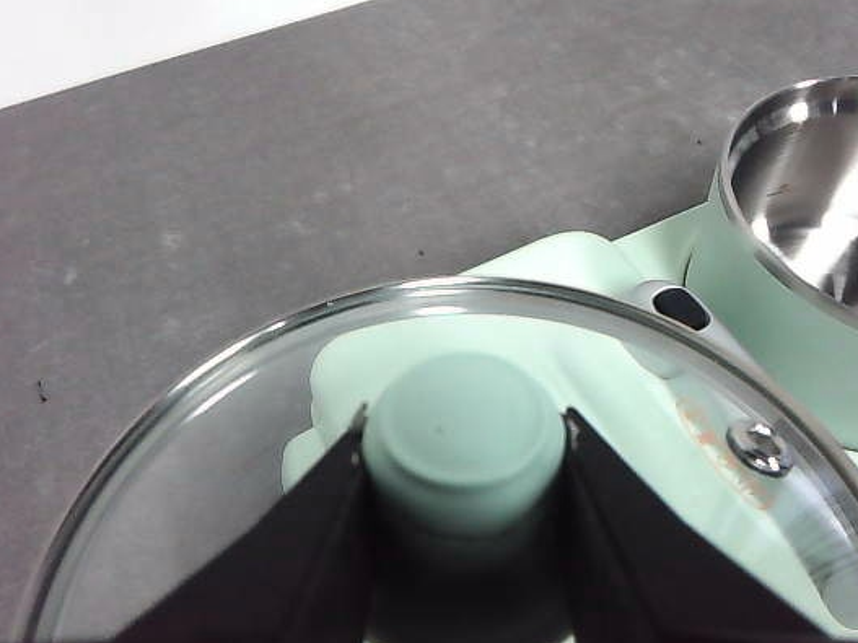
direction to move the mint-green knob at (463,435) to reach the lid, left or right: right
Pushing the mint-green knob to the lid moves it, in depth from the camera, farther
